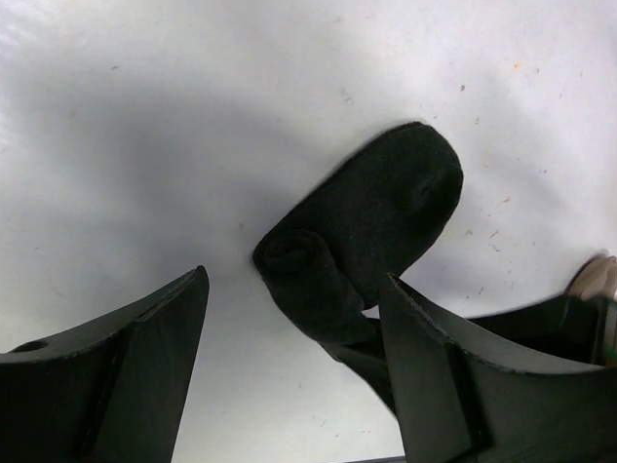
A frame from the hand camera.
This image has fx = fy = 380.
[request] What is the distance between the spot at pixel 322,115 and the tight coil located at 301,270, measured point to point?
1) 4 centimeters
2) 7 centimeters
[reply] 2
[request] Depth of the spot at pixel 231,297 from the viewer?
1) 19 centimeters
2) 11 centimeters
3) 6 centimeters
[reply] 1
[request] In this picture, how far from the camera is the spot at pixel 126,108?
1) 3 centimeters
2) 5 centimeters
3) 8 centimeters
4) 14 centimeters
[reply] 4
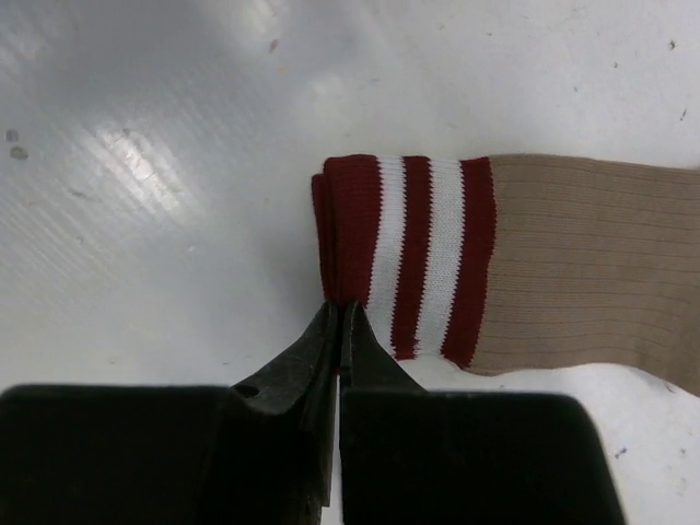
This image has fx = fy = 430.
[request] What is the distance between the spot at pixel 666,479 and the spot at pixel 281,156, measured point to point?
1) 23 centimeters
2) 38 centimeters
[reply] 1
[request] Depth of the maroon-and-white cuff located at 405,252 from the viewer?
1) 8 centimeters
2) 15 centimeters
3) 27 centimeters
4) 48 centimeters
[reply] 2
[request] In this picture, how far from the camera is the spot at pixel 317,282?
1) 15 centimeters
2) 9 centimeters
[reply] 1
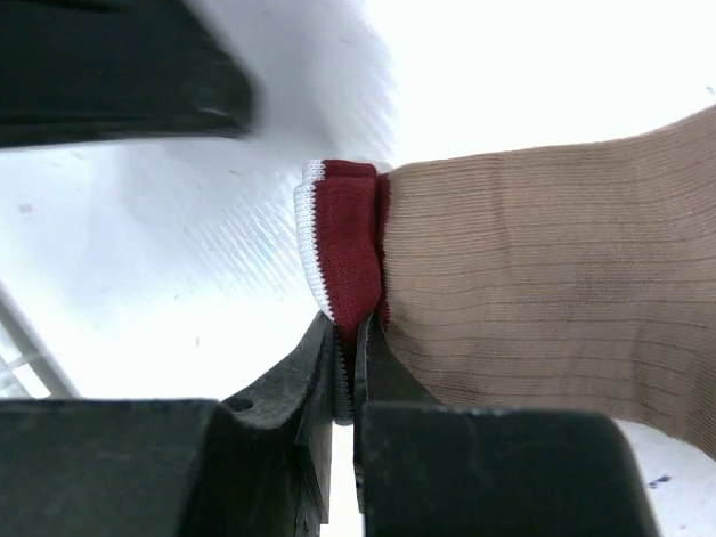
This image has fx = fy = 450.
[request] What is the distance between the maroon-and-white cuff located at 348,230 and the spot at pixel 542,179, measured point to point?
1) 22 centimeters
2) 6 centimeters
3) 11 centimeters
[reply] 2
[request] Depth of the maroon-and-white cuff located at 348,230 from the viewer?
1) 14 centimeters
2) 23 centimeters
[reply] 1
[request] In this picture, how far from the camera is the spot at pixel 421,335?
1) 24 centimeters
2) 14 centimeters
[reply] 2
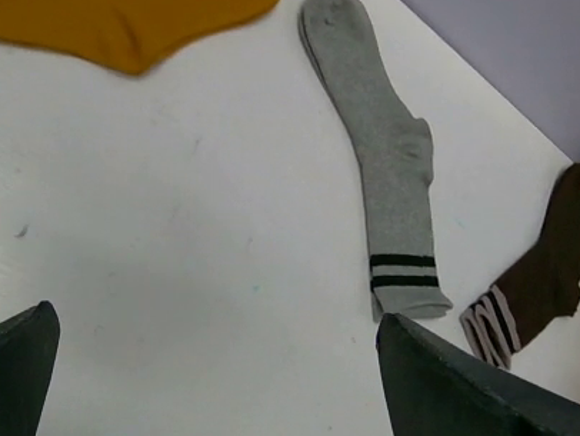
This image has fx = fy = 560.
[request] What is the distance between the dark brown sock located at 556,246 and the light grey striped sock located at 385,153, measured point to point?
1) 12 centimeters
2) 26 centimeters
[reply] 2
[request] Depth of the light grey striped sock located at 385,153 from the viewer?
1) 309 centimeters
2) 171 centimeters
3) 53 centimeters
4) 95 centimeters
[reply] 3
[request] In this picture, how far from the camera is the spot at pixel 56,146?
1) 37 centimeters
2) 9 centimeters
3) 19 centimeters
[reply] 1
